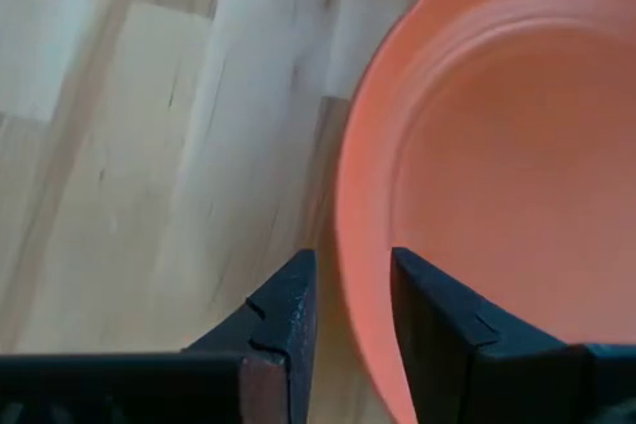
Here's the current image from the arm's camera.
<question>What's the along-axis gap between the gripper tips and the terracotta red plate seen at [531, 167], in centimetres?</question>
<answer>5.9 centimetres.</answer>
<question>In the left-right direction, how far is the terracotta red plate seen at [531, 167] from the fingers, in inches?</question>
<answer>Right 2.9 inches.</answer>
